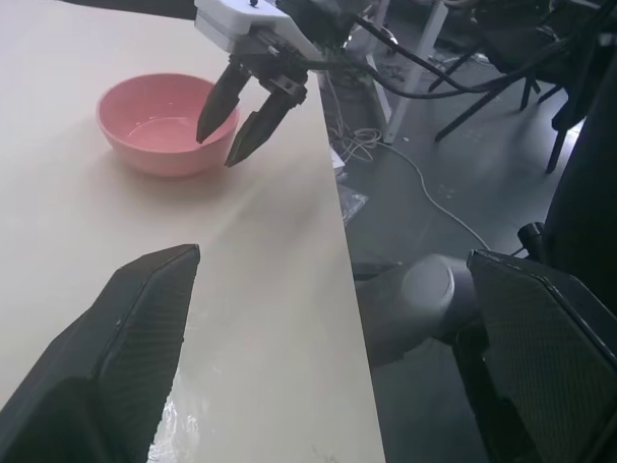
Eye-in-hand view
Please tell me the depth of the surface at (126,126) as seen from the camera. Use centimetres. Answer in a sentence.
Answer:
Measured from the camera, the surface at (126,126) is 40.4 centimeters away.
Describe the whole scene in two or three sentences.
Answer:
A pale tabletop holds a pink bowl, with a white and black robot gripper at its rim. Two dark gripper fingers frame the near part of the view. Beyond the table's edge is a grey floor with cables and dark furniture legs.
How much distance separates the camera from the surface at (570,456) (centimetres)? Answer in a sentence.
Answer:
In camera coordinates, the surface at (570,456) has a depth of 6.3 centimeters.
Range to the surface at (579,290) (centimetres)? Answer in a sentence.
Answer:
The camera is separated from the surface at (579,290) by 7.2 centimeters.
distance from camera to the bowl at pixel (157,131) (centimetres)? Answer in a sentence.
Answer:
The bowl at pixel (157,131) has a depth from the camera of 42.2 centimeters.
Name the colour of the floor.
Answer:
Dark grey
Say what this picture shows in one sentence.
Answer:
A robot gripper reaches toward a pink bowl on a pale tabletop, seen from a camera with another pair of dark gripper fingers in the foreground.
